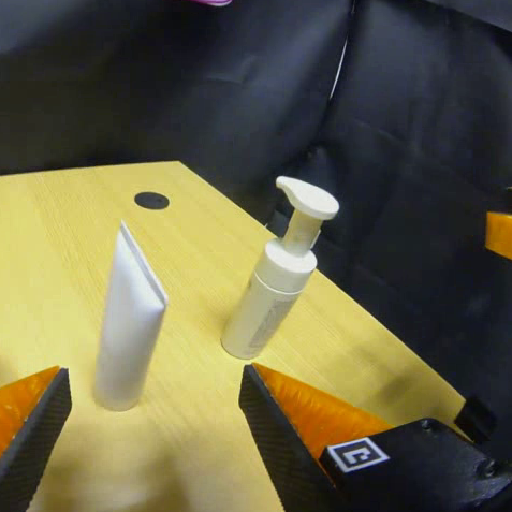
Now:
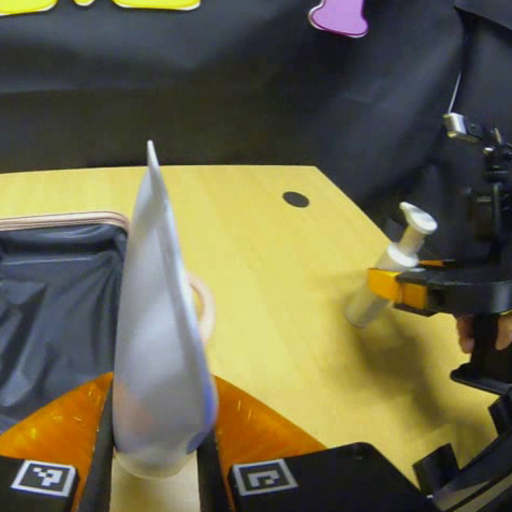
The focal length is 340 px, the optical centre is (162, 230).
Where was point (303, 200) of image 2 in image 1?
[161, 200]
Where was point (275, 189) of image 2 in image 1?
[125, 191]
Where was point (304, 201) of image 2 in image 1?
[162, 202]
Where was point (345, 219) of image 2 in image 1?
[215, 218]
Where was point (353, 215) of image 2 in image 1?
[227, 211]
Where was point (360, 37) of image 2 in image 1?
[224, 5]
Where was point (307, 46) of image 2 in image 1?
[155, 18]
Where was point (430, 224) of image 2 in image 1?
[329, 205]
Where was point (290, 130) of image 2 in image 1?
[138, 119]
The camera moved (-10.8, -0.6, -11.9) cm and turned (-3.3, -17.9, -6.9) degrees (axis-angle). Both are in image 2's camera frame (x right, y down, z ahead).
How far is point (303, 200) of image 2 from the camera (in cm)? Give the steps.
Match in image 1: (161, 200)
Lens distortion: too large to triangulate
Depth ≈ 60.9 cm
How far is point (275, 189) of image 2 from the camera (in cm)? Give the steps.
Match in image 1: (125, 191)
Lens distortion: too large to triangulate
Depth ≈ 63.0 cm
